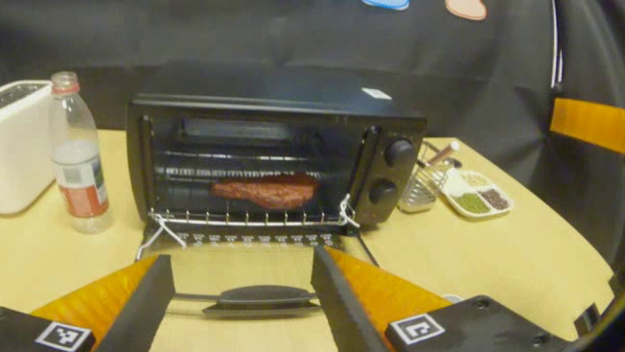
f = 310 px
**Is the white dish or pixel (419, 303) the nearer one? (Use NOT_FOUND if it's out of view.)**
Pixel (419, 303)

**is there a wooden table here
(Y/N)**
Y

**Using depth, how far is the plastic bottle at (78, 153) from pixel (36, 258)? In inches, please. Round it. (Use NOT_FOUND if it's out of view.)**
Approx. 7 inches

